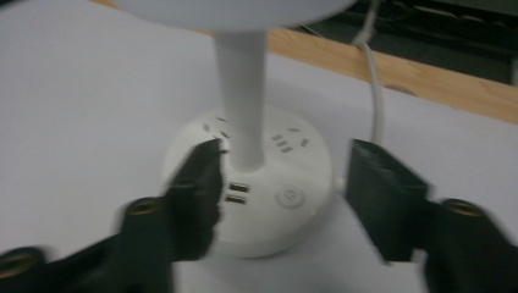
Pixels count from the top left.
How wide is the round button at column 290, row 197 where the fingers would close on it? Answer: Something like 1.6 centimeters.
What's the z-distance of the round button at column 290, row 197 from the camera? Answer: The camera is 16.2 centimeters from the round button at column 290, row 197.
